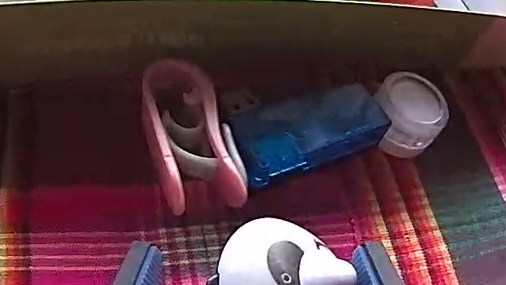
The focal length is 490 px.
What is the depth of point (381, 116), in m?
0.159
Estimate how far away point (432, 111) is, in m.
0.163
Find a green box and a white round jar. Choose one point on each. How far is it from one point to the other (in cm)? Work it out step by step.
Green box: at (238, 35), depth ≈ 15.7 cm
White round jar: at (411, 114), depth ≈ 15.9 cm
Offset across the image ≈ 6.4 cm
Depth offset = 15.9 - 15.7 = 0.2 cm
Total distance = sqrt(offset across the image^2 + depth offset^2) = sqrt(6.4^2 + 0.2^2) = 6.4 cm
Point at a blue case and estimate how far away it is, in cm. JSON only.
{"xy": [305, 133], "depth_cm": 14.9}
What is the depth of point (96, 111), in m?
0.154
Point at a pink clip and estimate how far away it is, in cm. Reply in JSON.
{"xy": [187, 141], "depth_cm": 14.0}
